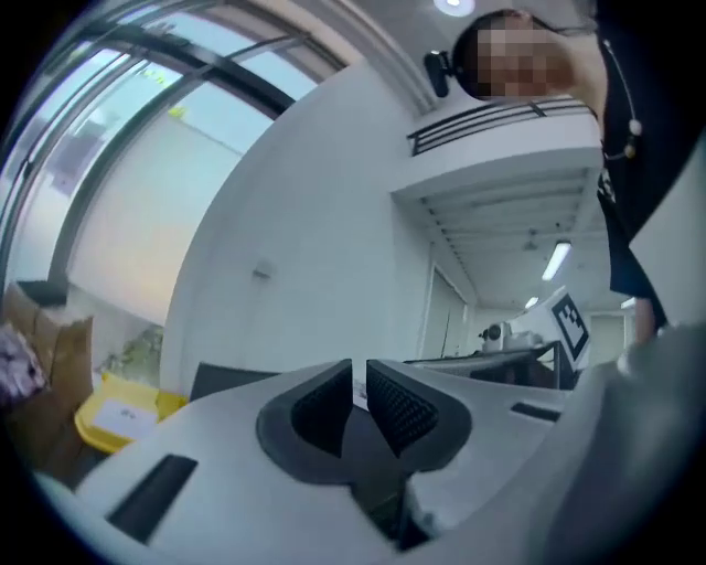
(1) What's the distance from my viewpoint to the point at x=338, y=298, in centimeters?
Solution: about 111.7 centimeters
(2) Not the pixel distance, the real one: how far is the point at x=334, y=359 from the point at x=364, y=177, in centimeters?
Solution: about 146.5 centimeters
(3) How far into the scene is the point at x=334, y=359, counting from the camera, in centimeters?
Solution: about 107.7 centimeters
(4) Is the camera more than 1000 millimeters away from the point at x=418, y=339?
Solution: yes
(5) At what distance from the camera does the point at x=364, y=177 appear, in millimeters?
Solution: about 1299 millimeters
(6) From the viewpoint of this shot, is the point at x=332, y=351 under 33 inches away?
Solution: no
